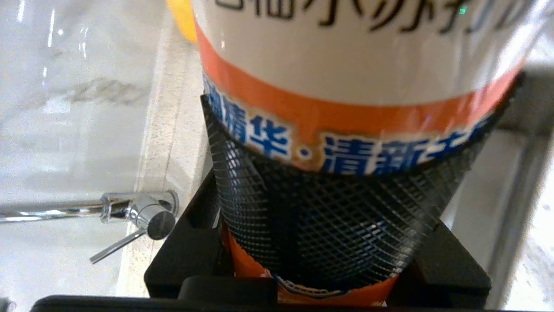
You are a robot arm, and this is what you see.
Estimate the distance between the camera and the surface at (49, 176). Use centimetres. 40.4 cm
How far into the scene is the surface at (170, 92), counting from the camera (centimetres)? 49.7 cm
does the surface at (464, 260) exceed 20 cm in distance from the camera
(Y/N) N
